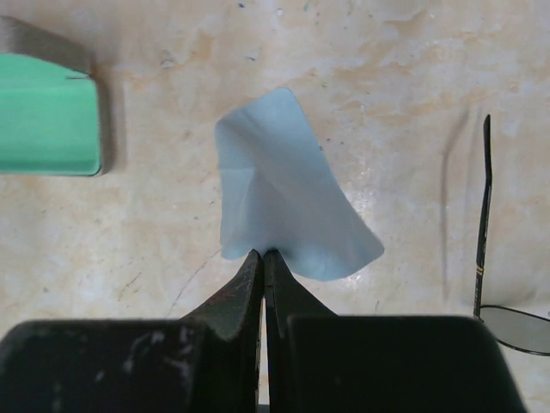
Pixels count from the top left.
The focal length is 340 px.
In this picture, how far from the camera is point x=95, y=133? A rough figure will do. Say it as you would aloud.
twenty-three centimetres
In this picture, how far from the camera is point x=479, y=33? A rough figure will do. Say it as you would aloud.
twenty-two centimetres
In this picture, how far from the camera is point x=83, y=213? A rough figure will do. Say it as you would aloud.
twenty-five centimetres
